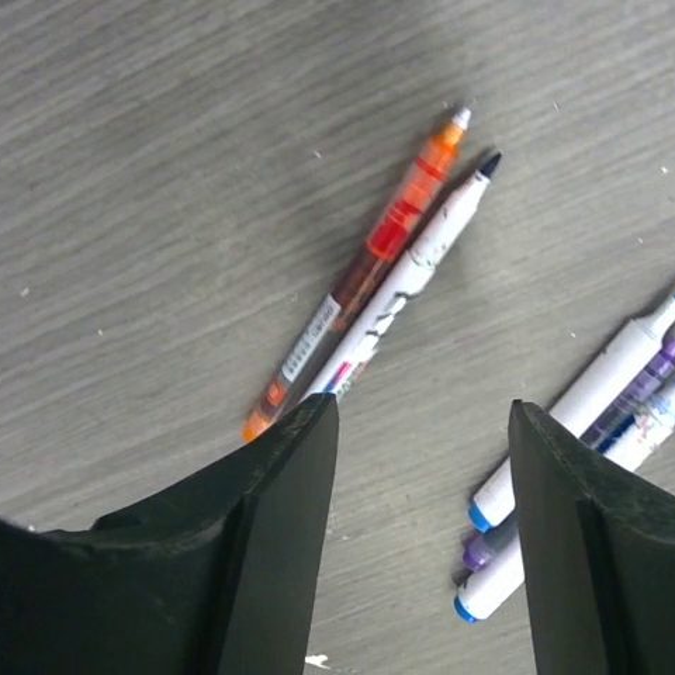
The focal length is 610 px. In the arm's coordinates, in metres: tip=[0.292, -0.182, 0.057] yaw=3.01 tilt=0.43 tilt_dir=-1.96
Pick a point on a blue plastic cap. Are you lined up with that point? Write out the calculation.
Blue plastic cap: at (484, 526)
Spot straight below the gripper: (404, 336)
Gap right in the image ≈ 0.027 m
Gap up in the image ≈ -0.074 m
Image right, in the arm's axes = (cos(yaw), sin(yaw)) = (cos(3.01), sin(3.01)) = (-0.991, 0.131)
Image up, in the arm's axes = (-sin(yaw), cos(yaw)) = (-0.131, -0.991)
Move = gap right × image right + gap up × image up = 0.027 × (-0.991, 0.131) + (-0.074) × (-0.131, -0.991) = (-0.017, 0.077) m
Target = tip + move = (0.292, -0.182) + (-0.017, 0.077) = (0.275, -0.105) m
Distance to move = √((-0.017)² + 0.077²) = 0.079 m
Lined up (within 0.02 m)? 0.079 ≥ 0.02, so no
